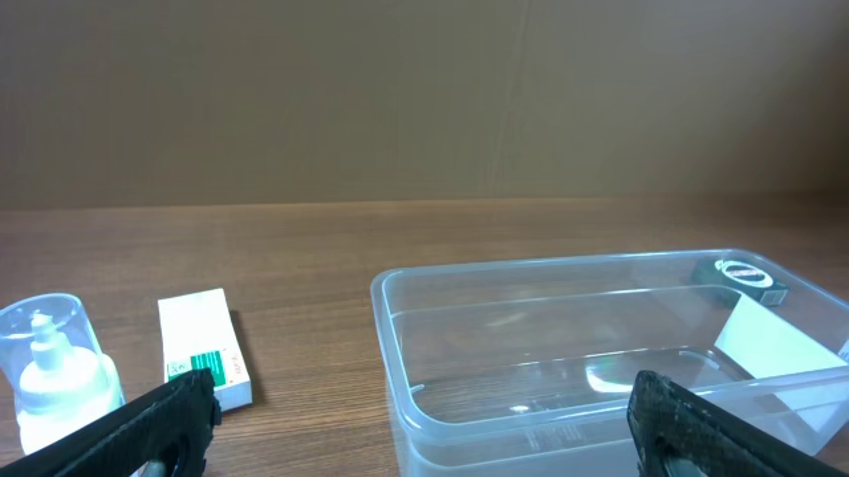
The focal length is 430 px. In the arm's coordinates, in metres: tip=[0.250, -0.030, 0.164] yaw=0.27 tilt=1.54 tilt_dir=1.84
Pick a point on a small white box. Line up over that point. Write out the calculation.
Small white box: pixel (199, 335)
Where the gripper would land: below the picture
Gap right in the picture ≈ -0.158 m
Gap up in the picture ≈ 0.180 m
Picture right, in the arm's axes = (cos(yaw), sin(yaw)) = (cos(0.27), sin(0.27)) = (0.964, 0.267)
Picture up, in the arm's axes = (-sin(yaw), cos(yaw)) = (-0.267, 0.964)
Move = gap right · picture right + gap up · picture up = -0.158 · (0.964, 0.267) + 0.180 · (-0.267, 0.964) = (-0.200, 0.131) m
Goal = tip + move = (0.250, -0.030) + (-0.200, 0.131) = (0.050, 0.101) m
Distance to move = √((-0.200)² + 0.131²) = 0.239 m
Lined up to begin with (within 0.02 m)? 0.239 ≥ 0.02, so no
